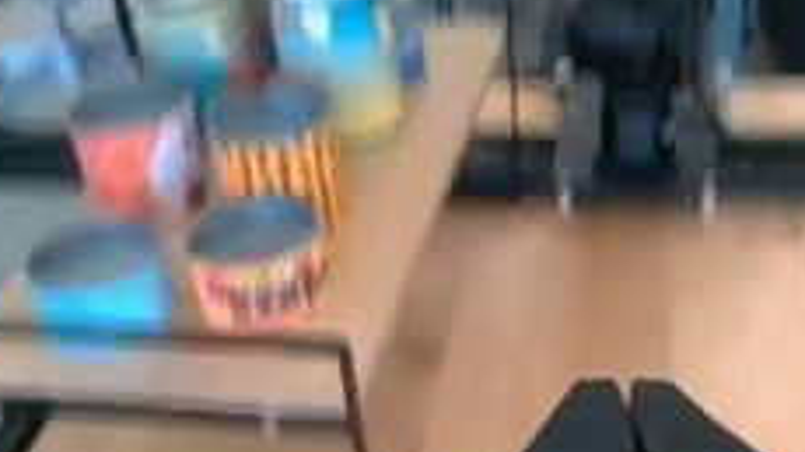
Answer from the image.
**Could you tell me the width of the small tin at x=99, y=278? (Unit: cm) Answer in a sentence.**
The estimated width of the small tin at x=99, y=278 is 5.9 cm.

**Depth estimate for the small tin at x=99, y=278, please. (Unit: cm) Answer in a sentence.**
The camera sees the small tin at x=99, y=278 at a depth of 49.8 cm.

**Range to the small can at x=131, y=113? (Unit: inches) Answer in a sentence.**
In this image, the depth of the small can at x=131, y=113 is roughly 22.5 in.

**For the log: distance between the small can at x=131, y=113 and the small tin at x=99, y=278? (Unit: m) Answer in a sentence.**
As the crow flies, the small can at x=131, y=113 to the small tin at x=99, y=278 is 0.109 m.

